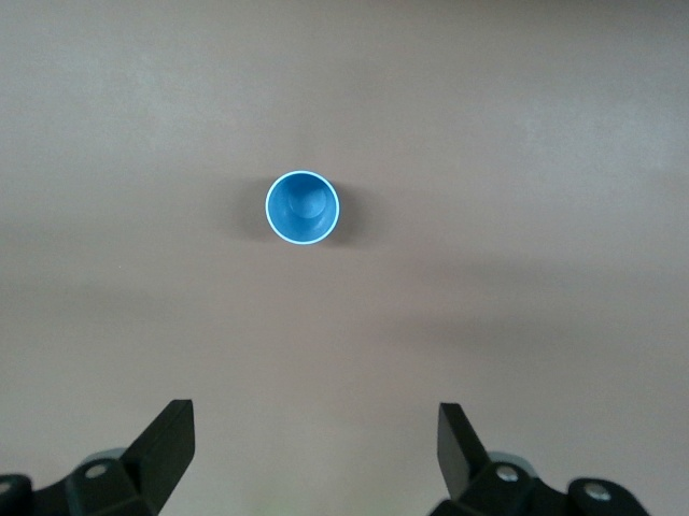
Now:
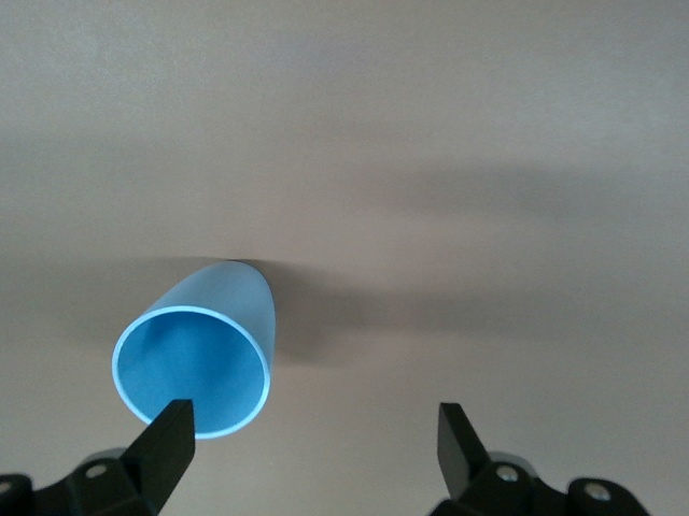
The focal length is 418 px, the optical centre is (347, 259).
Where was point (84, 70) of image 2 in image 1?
[242, 73]
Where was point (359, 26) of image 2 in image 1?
[381, 54]
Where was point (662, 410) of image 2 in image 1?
[561, 282]
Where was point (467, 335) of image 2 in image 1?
[441, 228]
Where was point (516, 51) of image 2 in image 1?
[460, 68]
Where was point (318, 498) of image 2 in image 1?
[349, 342]
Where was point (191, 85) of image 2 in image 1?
[295, 82]
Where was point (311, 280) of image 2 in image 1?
[352, 191]
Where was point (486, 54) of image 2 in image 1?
[445, 69]
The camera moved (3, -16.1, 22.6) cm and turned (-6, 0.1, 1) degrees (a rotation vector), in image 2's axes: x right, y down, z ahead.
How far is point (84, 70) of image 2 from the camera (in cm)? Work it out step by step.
In image 1: (242, 73)
Lens distortion: small
With the camera's turn undone = (242, 73) rotated by (6, -0.1, -1) degrees = (232, 20)
Parallax in x = 232 - 84 = 148 px
Pixels from centre = 232 - 347 = -115 px
Depth = (focal length * move right - pixels from centre * move ahead) / parallax = (418 * 3 - (-115) * 22.6) / 148 = (1254 - (-2599)) / 148 = 3853 / 148 = 26.0 cm
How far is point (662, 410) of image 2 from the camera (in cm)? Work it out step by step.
In image 1: (561, 282)
Lens distortion: small
With the camera's turn undone = (561, 282) rotated by (6, -0.1, -1) degrees = (560, 234)
Parallax in y = 234 - 410 = -176 px
Pixels from centre = 234 - 259 = -25 px
Depth = (focal length * move down - pixels from centre * move ahead) / parallax = (418 * (-16.1) - (-25) * 22.6) / (-176) = (-6729.8 - (-565)) / (-176) = -6164.8 / (-176) = 35.0 cm
